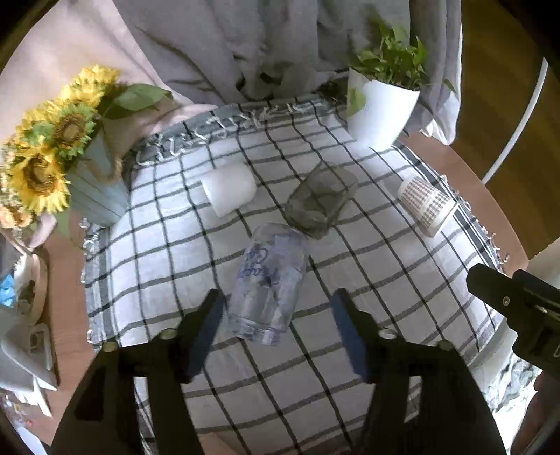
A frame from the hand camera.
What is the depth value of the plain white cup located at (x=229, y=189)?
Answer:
10.7 inches
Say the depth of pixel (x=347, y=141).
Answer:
15.5 inches
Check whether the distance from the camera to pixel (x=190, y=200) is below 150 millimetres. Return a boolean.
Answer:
false
